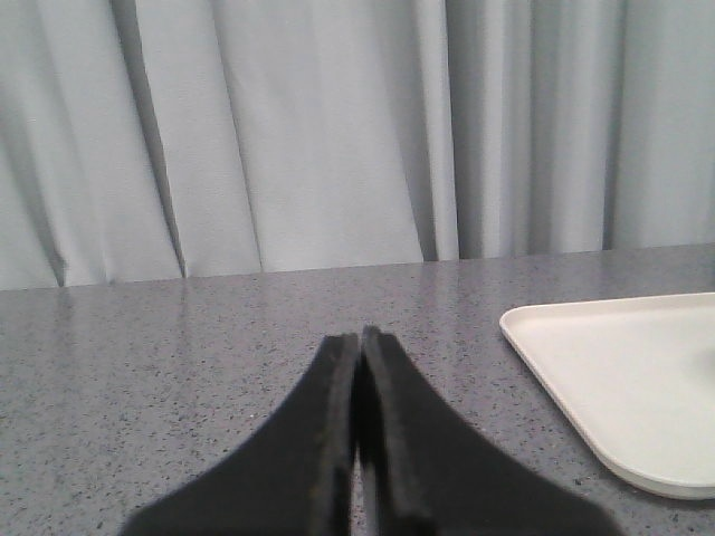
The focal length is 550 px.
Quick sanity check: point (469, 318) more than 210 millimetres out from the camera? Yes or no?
Yes
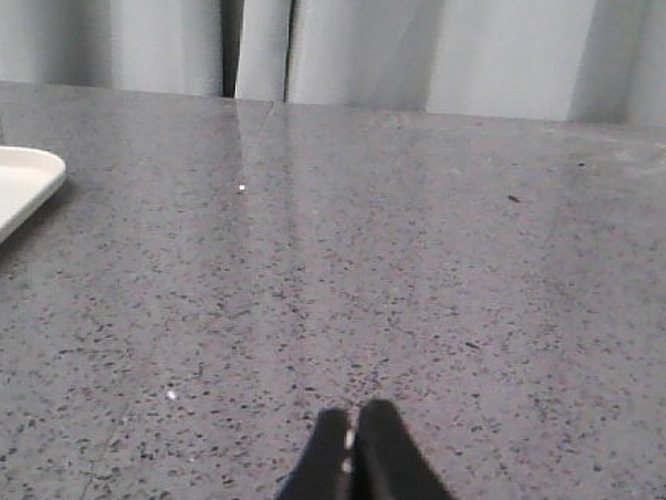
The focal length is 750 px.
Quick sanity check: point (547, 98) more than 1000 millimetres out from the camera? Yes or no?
No
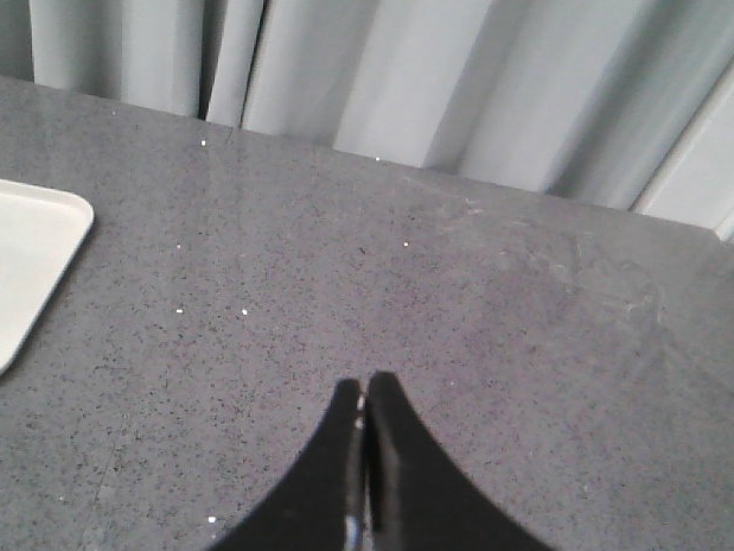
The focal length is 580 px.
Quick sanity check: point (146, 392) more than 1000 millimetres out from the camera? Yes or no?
No
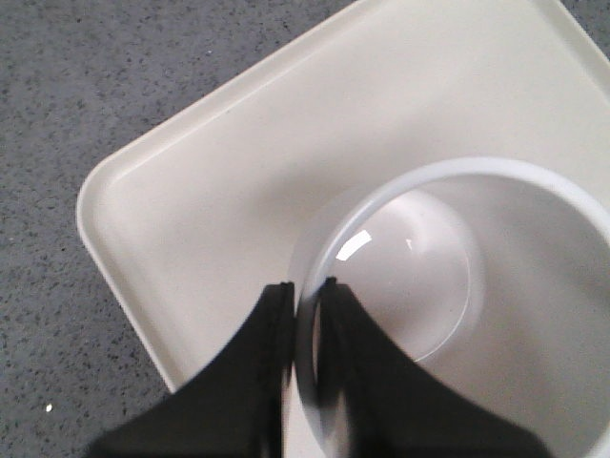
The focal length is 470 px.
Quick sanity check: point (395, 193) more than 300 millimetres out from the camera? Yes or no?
No
